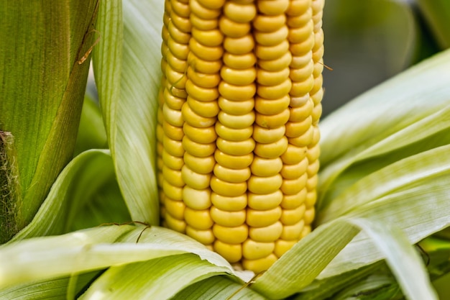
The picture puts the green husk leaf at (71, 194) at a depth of 24 centimeters.
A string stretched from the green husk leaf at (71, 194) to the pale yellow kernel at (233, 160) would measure 5 centimeters.
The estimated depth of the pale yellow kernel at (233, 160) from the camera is 22 centimeters.
